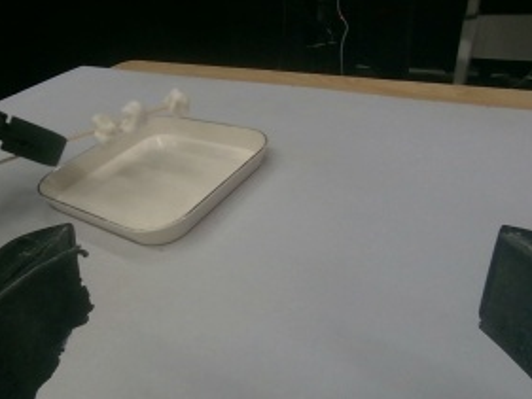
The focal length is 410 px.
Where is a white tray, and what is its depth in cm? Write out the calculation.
Pixel: (148, 182)
Opposite edges: (82, 219), (259, 131)
Size in the image = sqrt((259 - 82)^2 + (219 - 131)^2) = 198 px
Real size: about 16.0 cm
Depth = focal length * real size / size in the image = 410 * 16.0 / 198 = 33.1 cm
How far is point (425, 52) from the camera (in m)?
1.68
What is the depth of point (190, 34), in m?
1.50
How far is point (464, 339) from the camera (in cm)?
18.9
